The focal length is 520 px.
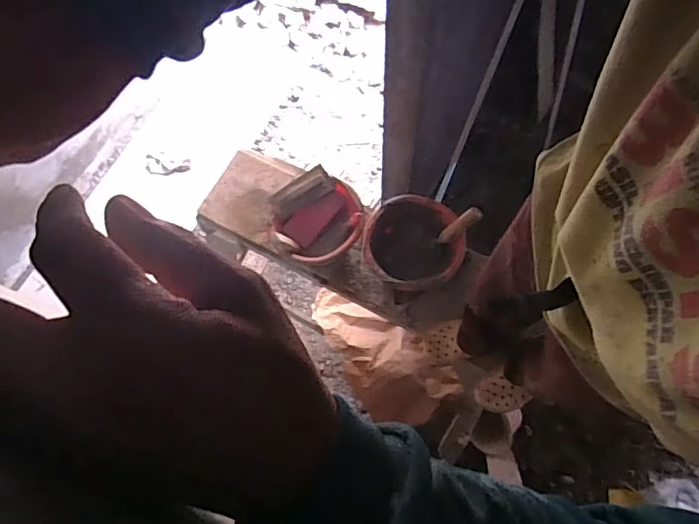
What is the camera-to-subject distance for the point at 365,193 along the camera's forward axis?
2.406m

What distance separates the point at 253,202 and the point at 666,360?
1.240m

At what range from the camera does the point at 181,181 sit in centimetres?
246.3

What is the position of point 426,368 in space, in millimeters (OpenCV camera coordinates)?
(224, 309, 1517)

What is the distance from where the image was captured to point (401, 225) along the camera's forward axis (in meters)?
1.294

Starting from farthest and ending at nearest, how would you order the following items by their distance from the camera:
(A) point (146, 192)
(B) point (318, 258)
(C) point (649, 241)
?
(A) point (146, 192) > (B) point (318, 258) > (C) point (649, 241)

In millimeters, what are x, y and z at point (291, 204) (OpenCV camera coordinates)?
(-138, -136, 1237)

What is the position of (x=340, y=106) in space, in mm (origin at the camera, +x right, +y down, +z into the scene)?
(-45, -758, 2537)

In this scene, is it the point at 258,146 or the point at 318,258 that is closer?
the point at 318,258

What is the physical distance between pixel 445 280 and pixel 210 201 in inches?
26.74

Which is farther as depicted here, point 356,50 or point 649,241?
point 356,50

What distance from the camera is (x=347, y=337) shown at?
1.585m

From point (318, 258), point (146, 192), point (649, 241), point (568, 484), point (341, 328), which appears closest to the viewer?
point (649, 241)

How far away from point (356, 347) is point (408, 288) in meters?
0.357

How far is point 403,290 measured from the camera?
1304 mm

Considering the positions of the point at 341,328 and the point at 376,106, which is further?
the point at 376,106

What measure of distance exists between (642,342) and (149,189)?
7.780 ft

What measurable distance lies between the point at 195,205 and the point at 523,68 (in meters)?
1.583

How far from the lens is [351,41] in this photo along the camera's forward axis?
8.427 feet

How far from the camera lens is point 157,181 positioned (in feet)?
7.931

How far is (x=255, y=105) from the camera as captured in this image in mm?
2562

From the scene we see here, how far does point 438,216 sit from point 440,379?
496 millimetres

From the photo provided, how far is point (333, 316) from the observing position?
1637mm
